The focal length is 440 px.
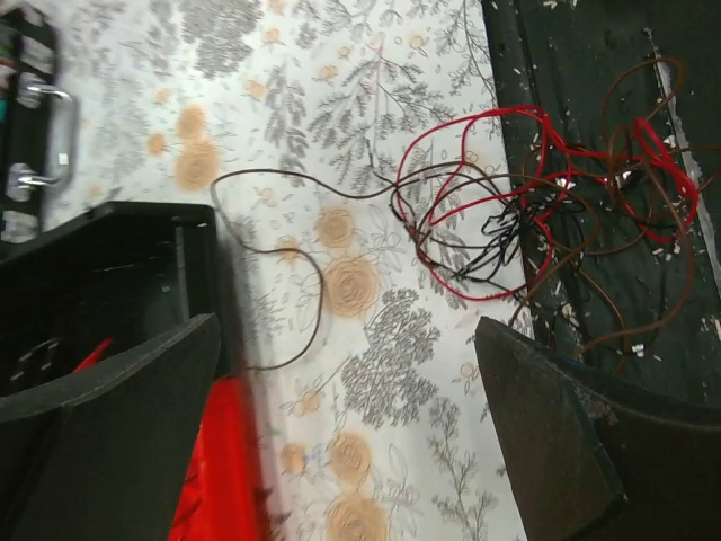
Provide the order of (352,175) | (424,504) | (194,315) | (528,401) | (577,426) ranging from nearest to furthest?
(577,426)
(528,401)
(424,504)
(194,315)
(352,175)

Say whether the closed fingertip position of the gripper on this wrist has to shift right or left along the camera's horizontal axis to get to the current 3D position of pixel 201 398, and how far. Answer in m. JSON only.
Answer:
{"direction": "left", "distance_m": 0.044}

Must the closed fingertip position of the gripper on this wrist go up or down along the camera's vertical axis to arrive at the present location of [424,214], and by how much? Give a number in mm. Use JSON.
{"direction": "up", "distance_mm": 55}

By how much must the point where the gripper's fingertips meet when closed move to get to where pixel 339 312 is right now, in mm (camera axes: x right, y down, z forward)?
(-6, 7, 139)

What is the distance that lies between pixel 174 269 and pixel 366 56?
0.700ft

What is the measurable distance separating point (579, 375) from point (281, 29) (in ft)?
1.15

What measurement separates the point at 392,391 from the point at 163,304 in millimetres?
191

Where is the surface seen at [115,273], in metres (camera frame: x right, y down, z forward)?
(-0.191, -0.001, 0.356)

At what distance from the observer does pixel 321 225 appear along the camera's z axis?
0.30 m

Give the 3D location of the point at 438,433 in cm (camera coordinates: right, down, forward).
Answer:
(5.0, 9.1, 25.2)

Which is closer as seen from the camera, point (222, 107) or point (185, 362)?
point (185, 362)

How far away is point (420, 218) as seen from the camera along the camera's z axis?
0.911 feet

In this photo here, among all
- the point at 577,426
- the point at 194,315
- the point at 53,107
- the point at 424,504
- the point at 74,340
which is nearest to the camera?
the point at 577,426

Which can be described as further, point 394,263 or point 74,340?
point 74,340

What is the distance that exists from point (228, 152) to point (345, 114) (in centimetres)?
10.1

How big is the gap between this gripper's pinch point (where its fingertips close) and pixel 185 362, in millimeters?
53

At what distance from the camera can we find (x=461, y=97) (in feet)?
0.92

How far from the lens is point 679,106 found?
0.765 ft

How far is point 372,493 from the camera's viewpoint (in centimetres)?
26.1

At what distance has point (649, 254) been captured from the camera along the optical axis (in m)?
0.23

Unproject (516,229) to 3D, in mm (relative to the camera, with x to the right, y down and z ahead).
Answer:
(95, -26, 255)

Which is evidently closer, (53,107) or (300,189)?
(300,189)

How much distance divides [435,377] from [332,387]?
0.07 metres

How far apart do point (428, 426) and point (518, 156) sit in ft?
0.55

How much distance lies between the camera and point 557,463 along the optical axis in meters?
0.09

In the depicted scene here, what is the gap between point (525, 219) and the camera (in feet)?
0.84

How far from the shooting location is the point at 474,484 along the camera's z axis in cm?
24.0
